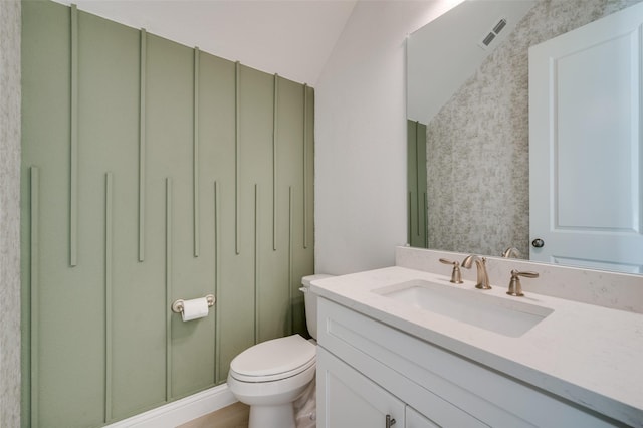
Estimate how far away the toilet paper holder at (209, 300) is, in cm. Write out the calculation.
Edges: (171, 308), (215, 299)
Actual size ≈ 24.6 cm
Size in pixels = √((215 - 171)² + (308 - 299)²) = 45 px
Focal length ≈ 270 px
Distance = focal length × actual size / size in pixels = 270 × 24.6 / 45 = 147.6 cm
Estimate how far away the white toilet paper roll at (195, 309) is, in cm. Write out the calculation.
Edges: (181, 313), (209, 308)
Actual size ≈ 15.5 cm
Size in pixels = √((209 - 181)² + (313 - 308)²) = 28 px
Distance = focal length × actual size / size in pixels = 270 × 15.5 / 28 = 149.5 cm
